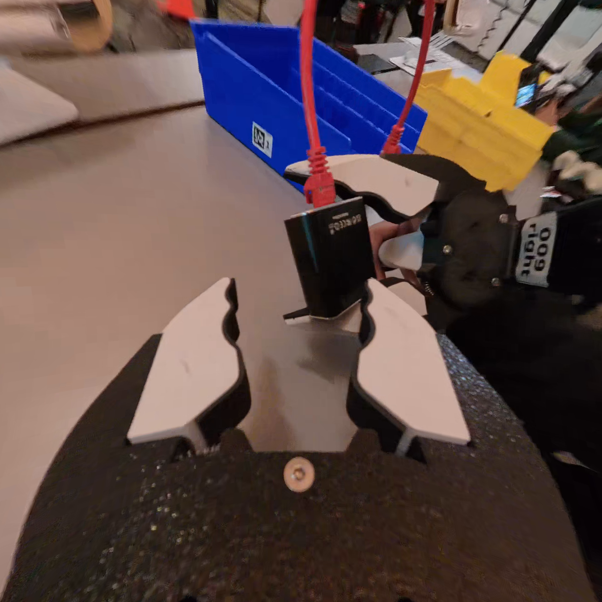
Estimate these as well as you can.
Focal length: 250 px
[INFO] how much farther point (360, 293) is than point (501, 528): 11 cm.
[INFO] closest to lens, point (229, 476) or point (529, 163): Point (229, 476).
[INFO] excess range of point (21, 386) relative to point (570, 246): 6 cm.
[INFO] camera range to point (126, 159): 31 cm.
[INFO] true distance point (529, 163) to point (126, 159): 67 cm.
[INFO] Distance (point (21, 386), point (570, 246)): 34 cm.
